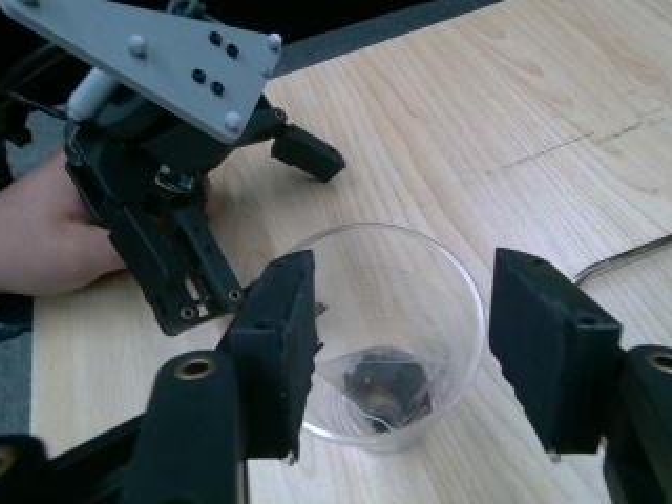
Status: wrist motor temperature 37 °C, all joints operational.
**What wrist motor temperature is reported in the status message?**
37 °C

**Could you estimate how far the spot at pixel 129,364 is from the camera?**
about 9.6 inches

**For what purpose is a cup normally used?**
Holding drinks

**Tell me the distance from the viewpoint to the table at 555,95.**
about 11.6 inches

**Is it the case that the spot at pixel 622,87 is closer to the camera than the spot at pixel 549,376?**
no

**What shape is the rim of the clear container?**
The rim of the clear container is round.

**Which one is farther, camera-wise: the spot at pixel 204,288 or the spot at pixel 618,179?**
the spot at pixel 618,179

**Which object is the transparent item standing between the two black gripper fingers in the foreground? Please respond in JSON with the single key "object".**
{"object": "plastic cup"}

